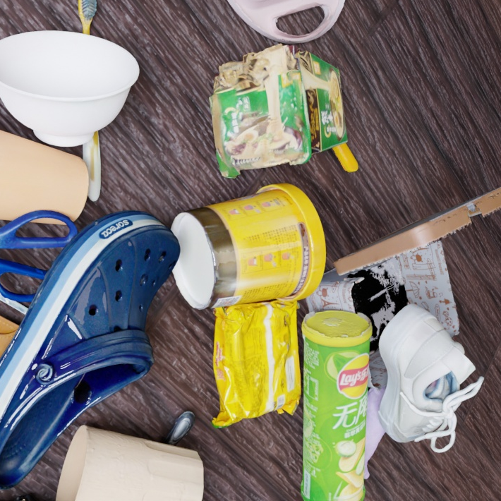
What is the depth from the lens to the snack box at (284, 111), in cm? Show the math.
Edge pixels: (210, 111), (343, 111)
Actual size across the line of sight ~ 13.7 cm
Apparent size = 343 - 210 = 133 px
Focal length ~ 650 px
Distance = focal length * actual size / apparent size = 650 * 13.7 / 133 = 67.0 cm
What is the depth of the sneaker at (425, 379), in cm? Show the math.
Edge pixels: (430, 313), (431, 449)
Actual size across the line of sight ~ 14.4 cm
Apparent size = sqrt((431 - 430)**2 + (449 - 313)**2) = 136 px
Distance = focal length * actual size / apparent size = 650 * 14.4 / 136 = 68.8 cm
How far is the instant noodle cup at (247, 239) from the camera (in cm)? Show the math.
Edge pixels: (171, 230), (324, 231)
Actual size across the line of sight ~ 14.7 cm
Apparent size = sqrt((324 - 171)**2 + (231 - 230)**2) = 153 px
Distance = focal length * actual size / apparent size = 650 * 14.7 / 153 = 62.5 cm
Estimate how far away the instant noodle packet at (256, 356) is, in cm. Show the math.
Edge pixels: (256, 303), (256, 417)
Actual size across the line of sight ~ 11.9 cm
Apparent size = 417 - 303 = 114 px
Distance = focal length * actual size / apparent size = 650 * 11.9 / 114 = 67.9 cm
